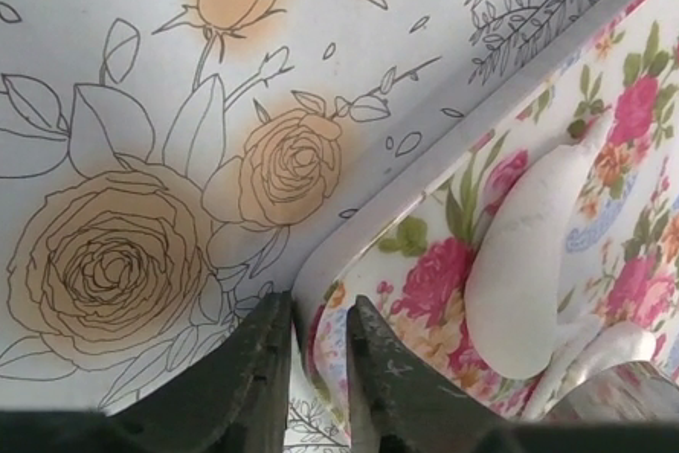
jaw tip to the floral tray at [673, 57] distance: 149 mm.
